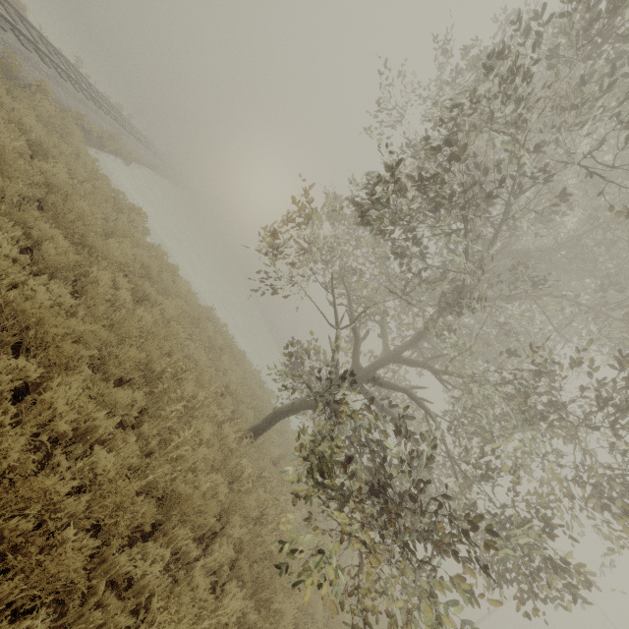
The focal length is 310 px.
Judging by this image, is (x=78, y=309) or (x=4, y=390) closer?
(x=4, y=390)

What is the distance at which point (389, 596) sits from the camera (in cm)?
473

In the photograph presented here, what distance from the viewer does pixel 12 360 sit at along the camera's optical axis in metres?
3.44

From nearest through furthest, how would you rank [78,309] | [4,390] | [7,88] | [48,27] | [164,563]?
1. [4,390]
2. [164,563]
3. [78,309]
4. [7,88]
5. [48,27]

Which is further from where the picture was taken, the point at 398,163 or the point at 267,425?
the point at 267,425

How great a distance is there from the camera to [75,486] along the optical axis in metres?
3.63

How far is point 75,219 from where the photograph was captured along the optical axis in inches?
262

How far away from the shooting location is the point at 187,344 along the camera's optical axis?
978 cm

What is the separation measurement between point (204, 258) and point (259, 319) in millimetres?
19442

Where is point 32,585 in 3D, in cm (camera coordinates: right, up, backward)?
(-237, -228, -264)

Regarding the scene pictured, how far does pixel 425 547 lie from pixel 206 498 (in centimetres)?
374

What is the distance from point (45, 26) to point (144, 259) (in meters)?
30.4

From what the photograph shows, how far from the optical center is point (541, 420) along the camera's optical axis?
19.2 ft

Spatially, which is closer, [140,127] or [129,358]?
[129,358]

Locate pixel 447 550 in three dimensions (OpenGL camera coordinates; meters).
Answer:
(1.84, -3.27, -4.36)

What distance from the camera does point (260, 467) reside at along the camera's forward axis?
841cm

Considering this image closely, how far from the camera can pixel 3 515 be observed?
283 centimetres

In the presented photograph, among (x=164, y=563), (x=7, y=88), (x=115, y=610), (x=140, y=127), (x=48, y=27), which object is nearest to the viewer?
(x=115, y=610)

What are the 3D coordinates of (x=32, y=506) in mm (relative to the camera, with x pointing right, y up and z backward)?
(-2557, -1745, -2855)

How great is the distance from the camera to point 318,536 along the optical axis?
15.1ft

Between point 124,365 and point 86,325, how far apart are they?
89cm
